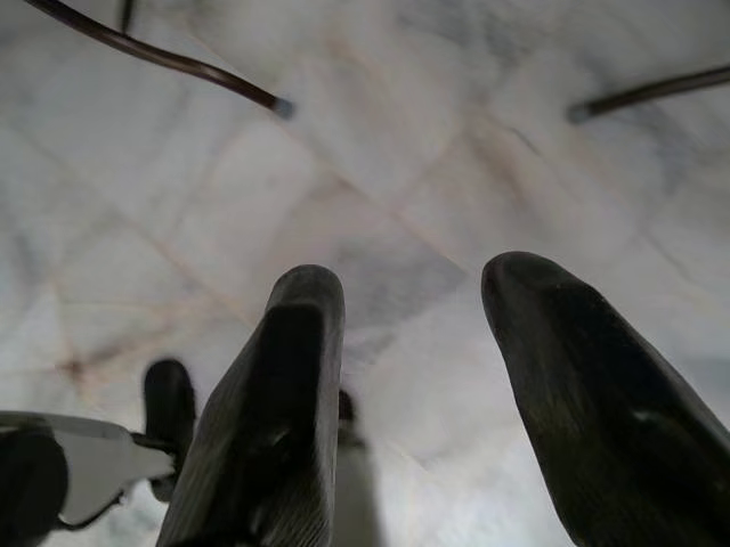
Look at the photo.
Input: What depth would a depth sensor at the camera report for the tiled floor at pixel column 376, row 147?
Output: About 0.689 metres.
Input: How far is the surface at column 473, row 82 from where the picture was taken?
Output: About 0.690 metres.
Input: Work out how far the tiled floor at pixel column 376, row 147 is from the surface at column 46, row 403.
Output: About 0.634 metres.
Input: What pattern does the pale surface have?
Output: Marble-like veins
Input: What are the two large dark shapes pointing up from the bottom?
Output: They look like the gripper's own two fingers.
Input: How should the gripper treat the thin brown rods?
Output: Avoid bumping or snagging them as the gripper moves.
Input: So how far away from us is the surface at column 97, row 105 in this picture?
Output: About 0.815 metres.
